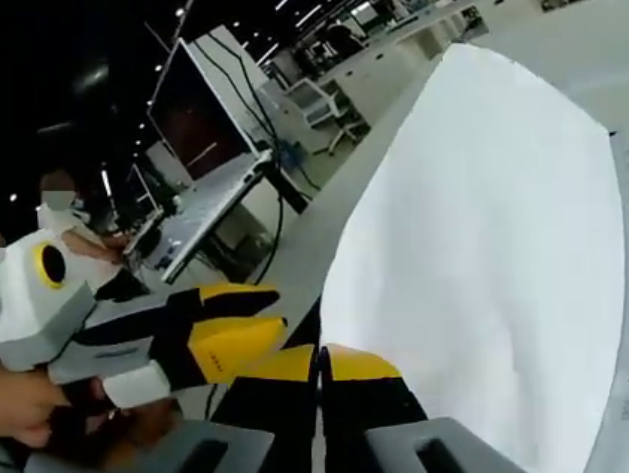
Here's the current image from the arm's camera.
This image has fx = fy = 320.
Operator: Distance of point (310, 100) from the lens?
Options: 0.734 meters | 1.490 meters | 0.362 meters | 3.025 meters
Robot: 3.025 meters
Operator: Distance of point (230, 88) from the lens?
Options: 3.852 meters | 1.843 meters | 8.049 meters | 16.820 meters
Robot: 3.852 meters
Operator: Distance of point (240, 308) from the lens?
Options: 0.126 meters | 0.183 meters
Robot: 0.183 meters
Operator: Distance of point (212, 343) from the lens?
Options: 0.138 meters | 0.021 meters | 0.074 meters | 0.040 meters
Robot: 0.138 meters
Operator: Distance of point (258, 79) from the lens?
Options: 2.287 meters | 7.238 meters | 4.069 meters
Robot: 4.069 meters
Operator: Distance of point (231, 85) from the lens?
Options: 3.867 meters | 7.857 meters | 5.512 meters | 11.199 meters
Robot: 3.867 meters
